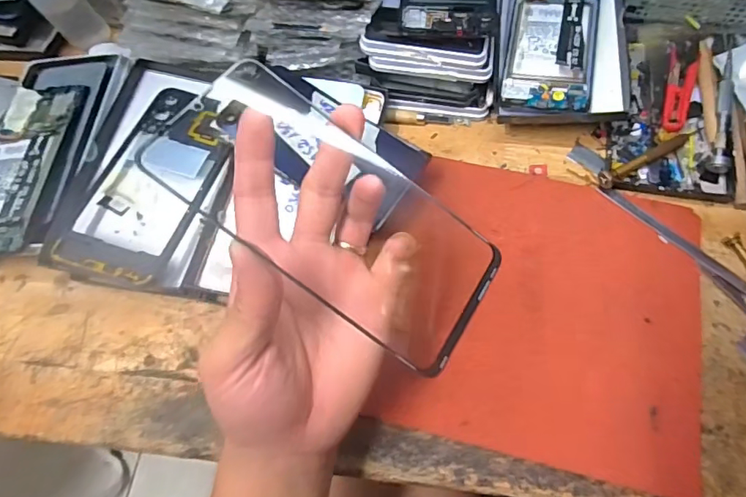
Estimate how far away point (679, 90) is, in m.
0.432
